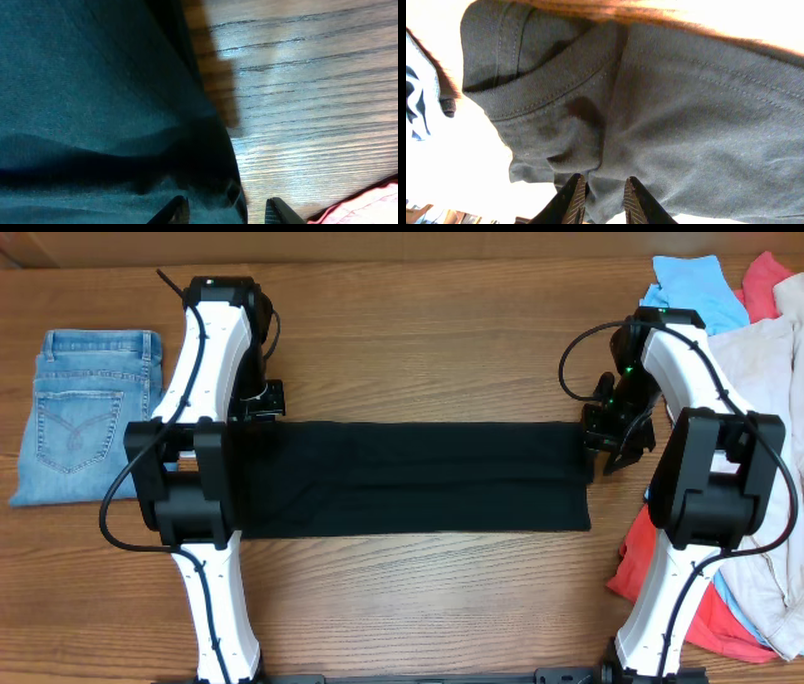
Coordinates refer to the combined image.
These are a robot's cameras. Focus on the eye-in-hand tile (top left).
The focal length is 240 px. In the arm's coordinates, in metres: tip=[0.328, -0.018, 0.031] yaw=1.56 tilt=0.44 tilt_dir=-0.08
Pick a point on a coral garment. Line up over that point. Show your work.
Coral garment: at (378, 219)
Spot straight below the gripper: (228, 145)
Offset right in the picture ≈ 0.112 m
Offset up in the picture ≈ -0.089 m
Picture right, in the arm's axes = (cos(yaw), sin(yaw)) = (cos(1.56), sin(1.56)) = (0.011, 1.000)
Picture up, in the arm's axes = (-sin(yaw), cos(yaw)) = (-1.000, 0.011)
Move = offset right · picture right + offset up · picture up = 0.112 · (0.011, 1.000) + (-0.089) · (-1.000, 0.011) = (0.090, 0.111) m
Goal = tip + move = (0.328, -0.018) + (0.090, 0.111) = (0.418, 0.093) m
Length of the move = √(0.090² + 0.111²) = 0.143 m
Lined up before the move (within 0.02 m)? 0.143 ≥ 0.02, so no
